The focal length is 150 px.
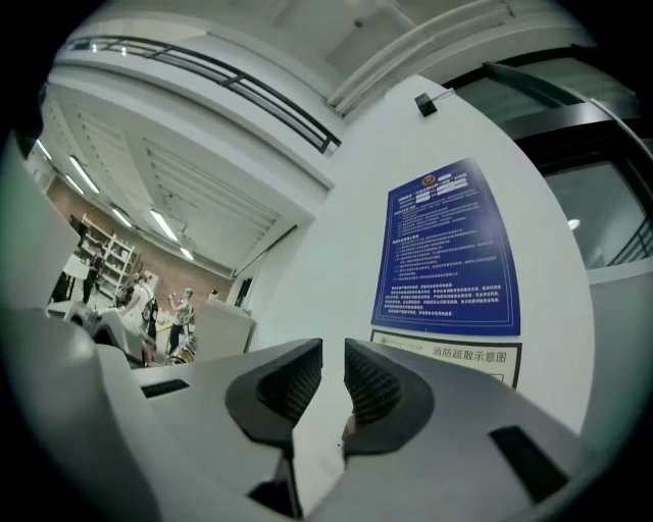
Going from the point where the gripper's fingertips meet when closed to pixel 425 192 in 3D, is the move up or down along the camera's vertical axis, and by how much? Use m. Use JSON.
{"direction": "up", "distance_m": 0.260}

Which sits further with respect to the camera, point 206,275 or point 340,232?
point 206,275

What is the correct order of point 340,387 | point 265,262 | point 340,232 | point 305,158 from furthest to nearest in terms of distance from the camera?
point 265,262 > point 305,158 > point 340,232 > point 340,387

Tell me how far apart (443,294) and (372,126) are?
1479 mm

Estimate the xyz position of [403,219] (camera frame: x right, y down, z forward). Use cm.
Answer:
(21.4, -12.6, 41.8)

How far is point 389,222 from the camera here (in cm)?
46.1

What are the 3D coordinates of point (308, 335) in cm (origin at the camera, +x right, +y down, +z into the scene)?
(-8.0, 27.2, 54.2)

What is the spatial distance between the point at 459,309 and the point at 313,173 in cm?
115.6

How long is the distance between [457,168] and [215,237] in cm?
368.5

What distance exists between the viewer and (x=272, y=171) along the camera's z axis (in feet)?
2.947

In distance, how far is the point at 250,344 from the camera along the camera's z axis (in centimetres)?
106.6

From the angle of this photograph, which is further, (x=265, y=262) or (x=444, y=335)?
(x=265, y=262)

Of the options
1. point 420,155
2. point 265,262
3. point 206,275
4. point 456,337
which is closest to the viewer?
point 456,337

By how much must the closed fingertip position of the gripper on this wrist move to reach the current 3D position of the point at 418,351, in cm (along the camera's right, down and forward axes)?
(17.7, 11.6, 14.2)

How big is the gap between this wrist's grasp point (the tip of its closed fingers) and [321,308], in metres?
0.465

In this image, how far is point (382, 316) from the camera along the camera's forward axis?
0.347m

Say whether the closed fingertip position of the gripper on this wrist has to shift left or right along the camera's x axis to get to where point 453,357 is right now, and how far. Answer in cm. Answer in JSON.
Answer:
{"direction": "right", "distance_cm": 21.7}

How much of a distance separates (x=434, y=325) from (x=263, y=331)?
1004 mm

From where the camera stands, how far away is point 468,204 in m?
0.272

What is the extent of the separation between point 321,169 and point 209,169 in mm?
800

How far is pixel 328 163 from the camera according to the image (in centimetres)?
107.9

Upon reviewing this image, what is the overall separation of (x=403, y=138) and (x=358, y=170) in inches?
12.60

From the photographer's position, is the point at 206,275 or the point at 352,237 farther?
the point at 206,275

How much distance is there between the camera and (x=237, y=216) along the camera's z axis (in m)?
1.839

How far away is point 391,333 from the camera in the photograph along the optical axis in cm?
31.0

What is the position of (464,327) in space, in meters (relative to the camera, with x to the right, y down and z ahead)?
(0.230, 0.111, 0.203)

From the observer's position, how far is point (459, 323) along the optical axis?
21.2 centimetres
